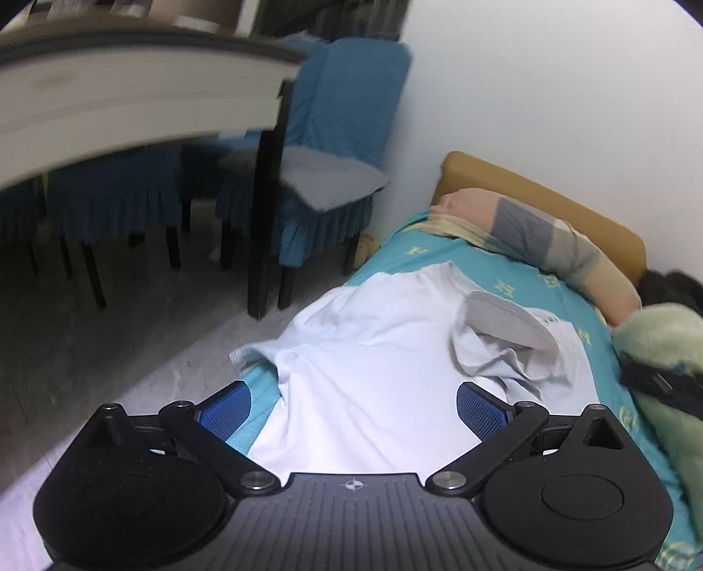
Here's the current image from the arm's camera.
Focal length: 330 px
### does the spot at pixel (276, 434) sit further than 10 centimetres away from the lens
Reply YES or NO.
YES

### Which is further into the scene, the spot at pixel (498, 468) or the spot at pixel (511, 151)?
the spot at pixel (511, 151)

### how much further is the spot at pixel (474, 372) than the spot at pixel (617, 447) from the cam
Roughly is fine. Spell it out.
thirty-one centimetres

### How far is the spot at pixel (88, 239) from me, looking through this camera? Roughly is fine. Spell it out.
sixty-six centimetres

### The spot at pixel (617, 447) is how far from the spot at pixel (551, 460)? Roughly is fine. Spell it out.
three centimetres

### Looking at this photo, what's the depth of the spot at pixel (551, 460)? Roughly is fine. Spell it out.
six centimetres

